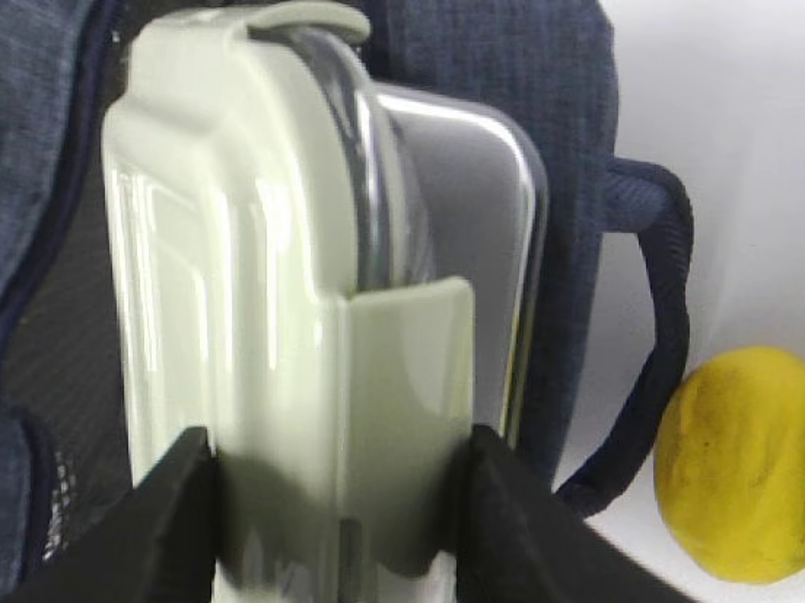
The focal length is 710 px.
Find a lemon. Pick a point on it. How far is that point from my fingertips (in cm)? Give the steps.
Where the fingertips would meet: at (334, 473), depth ≈ 12.1 cm
Lemon: at (732, 430), depth ≈ 20.2 cm
Forward = object depth - fingertip depth = 20.2 - 12.1 = 8.1 cm
Right of the fingertips ≈ 11.1 cm
Down from the fingertips ≈ 0.5 cm
Straight-line distance = √(forward² + right² + down²) = √(8.1² + 11.1² + 0.5²) = 13.8 cm
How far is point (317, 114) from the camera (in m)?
0.089
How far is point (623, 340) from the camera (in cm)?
28.6
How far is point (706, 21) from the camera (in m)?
0.271
